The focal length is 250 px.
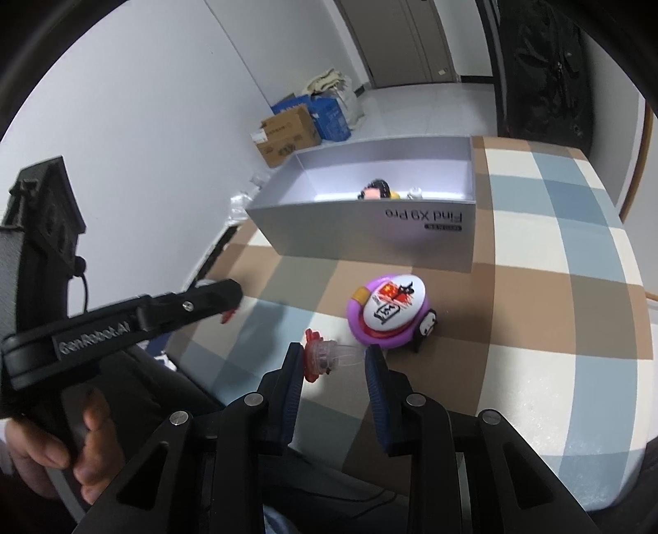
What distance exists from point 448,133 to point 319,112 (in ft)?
2.189

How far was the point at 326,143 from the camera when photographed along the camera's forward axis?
1130mm

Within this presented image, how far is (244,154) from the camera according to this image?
1054 mm

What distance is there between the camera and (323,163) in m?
0.245

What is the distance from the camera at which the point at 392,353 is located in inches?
5.98

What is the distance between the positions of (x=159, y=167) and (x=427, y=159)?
98.4 centimetres

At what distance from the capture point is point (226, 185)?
3.326 ft

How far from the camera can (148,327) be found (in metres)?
0.080

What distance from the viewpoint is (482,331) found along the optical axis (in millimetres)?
137

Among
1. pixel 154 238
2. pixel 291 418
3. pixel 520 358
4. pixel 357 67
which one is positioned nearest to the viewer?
pixel 291 418

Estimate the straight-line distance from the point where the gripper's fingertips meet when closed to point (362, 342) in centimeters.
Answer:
2.1

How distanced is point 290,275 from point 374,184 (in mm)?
113

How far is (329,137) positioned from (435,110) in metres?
0.753

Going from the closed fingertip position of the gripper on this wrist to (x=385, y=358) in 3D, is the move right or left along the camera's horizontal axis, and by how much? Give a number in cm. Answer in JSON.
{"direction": "right", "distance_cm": 3.0}

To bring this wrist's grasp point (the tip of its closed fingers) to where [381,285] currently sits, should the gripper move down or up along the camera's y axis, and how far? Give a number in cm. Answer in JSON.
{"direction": "up", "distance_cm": 3.7}

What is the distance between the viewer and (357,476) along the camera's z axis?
0.372ft

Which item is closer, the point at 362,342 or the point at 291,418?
the point at 291,418

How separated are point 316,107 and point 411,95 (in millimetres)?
1050

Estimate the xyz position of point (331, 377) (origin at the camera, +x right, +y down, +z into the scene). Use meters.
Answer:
(-0.003, 0.060, 0.157)

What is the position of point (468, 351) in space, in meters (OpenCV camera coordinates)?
(0.079, 0.039, 0.134)

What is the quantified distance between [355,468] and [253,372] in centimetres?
10.4

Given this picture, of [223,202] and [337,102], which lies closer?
[223,202]

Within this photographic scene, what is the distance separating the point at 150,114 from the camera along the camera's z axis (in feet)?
1.983

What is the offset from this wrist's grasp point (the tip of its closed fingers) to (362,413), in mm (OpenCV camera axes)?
(15, 39, 7)

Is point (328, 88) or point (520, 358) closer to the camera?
point (520, 358)

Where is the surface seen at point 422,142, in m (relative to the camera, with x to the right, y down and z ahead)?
(0.074, -0.123, 0.184)

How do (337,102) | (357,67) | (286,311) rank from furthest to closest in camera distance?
(357,67) → (337,102) → (286,311)
